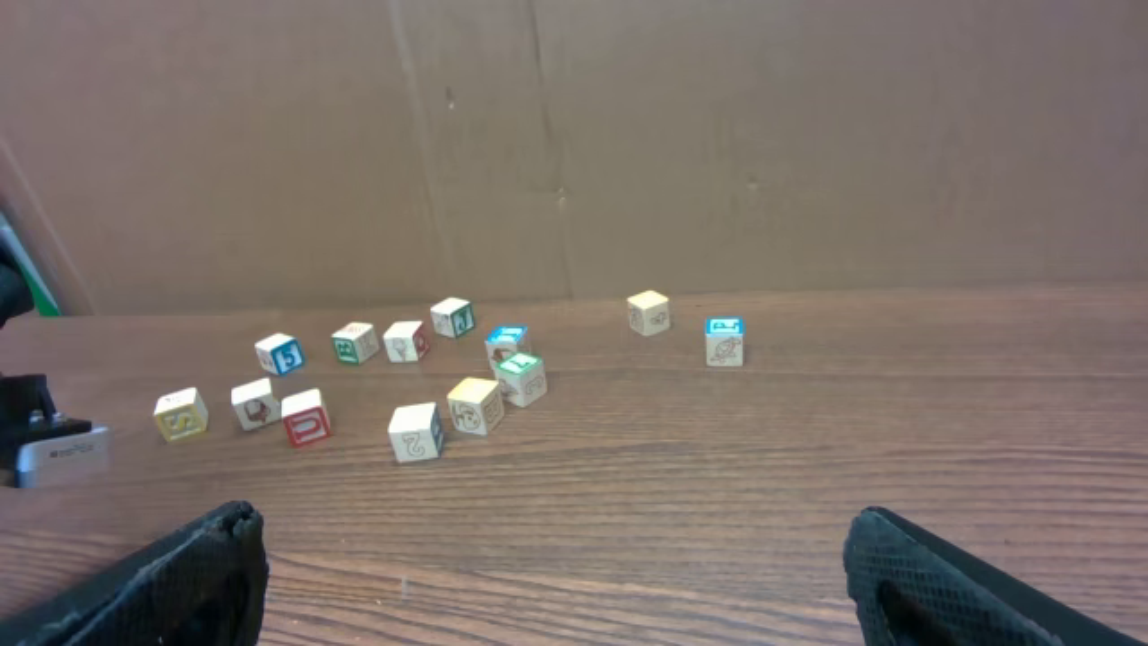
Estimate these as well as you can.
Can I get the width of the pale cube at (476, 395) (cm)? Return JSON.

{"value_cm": 4.1}

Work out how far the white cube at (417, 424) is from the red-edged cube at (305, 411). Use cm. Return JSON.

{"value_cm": 10.6}

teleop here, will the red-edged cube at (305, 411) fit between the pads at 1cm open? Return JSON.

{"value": false}

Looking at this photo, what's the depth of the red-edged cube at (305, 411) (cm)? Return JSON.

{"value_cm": 45.4}

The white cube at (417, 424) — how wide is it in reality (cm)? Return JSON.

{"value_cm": 3.7}

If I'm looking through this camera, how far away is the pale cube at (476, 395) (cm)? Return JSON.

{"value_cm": 43.8}

